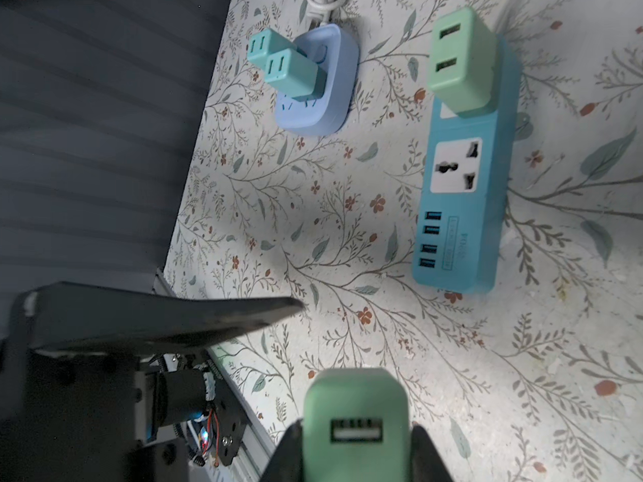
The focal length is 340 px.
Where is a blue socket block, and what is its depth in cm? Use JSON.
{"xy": [469, 143], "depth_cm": 22.6}
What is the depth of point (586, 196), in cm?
20.4
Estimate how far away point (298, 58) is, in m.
0.307
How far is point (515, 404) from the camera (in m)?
0.218
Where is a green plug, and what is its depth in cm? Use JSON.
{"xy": [462, 82], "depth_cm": 18.6}
